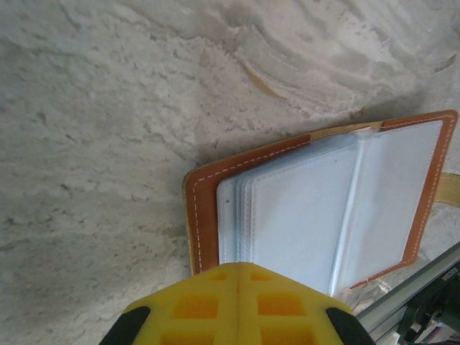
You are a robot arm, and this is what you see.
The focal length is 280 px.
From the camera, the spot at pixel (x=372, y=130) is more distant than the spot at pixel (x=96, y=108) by 5.7 centimetres.
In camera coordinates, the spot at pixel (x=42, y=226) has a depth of 7.1 centimetres.
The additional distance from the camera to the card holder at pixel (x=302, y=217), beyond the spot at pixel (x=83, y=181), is 3.8 centimetres.
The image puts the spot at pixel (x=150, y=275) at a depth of 9.6 centimetres.
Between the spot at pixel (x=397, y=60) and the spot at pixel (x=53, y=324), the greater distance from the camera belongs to the spot at pixel (x=397, y=60).
